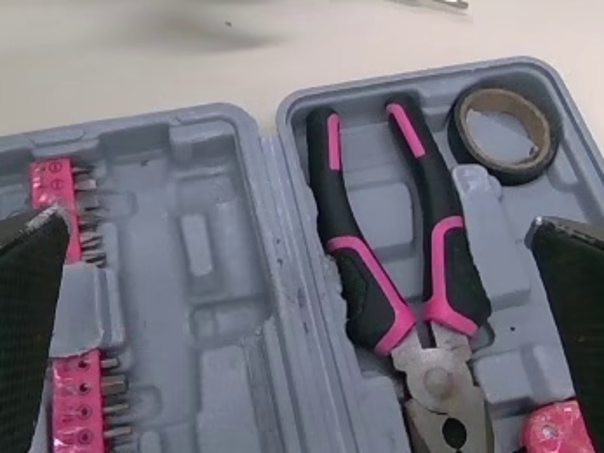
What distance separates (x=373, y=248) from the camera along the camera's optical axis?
0.825 ft

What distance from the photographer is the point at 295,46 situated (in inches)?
11.86

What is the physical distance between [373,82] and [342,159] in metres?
0.033

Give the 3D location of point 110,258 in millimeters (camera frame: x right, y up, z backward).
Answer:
(-69, -11, -239)

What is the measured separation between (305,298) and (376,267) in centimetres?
2.7

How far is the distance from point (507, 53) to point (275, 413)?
190 mm

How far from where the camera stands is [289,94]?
0.263 m

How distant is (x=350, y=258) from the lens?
0.239 metres

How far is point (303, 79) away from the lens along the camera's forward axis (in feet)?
0.965

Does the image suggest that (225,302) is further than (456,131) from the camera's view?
No

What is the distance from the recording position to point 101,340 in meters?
0.219

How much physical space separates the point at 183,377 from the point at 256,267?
45 mm

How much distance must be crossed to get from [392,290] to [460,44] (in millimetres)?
133

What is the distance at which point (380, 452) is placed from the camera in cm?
21.3

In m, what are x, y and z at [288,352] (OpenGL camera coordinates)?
(-0.005, -0.040, -0.220)

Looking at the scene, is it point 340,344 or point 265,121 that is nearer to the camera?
point 340,344

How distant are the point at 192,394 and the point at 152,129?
9.9 centimetres

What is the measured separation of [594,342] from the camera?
0.089 meters

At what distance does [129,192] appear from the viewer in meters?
0.257

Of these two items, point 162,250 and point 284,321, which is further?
point 162,250

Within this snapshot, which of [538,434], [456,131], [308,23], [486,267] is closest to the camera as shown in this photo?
[538,434]

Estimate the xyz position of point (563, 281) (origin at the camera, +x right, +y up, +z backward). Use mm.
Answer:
(36, -8, -98)

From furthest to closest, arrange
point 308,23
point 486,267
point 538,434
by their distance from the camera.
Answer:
point 308,23, point 486,267, point 538,434
